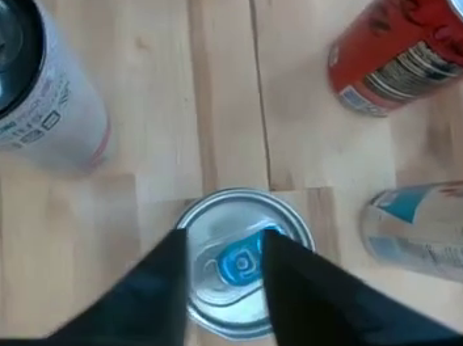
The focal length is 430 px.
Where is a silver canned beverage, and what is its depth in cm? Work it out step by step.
Pixel: (227, 220)
Edge pixels: (200, 324), (267, 193)
Size in pixels = sqrt((267 - 200)^2 + (324 - 193)^2) = 147 px
True size: about 5.2 cm
Depth = focal length * true size / size in pixels = 430 * 5.2 / 147 = 15.2 cm
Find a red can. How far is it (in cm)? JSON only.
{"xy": [454, 20], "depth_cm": 17.3}
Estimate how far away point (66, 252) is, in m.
0.276
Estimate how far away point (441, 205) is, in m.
0.204
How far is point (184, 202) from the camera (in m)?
0.282
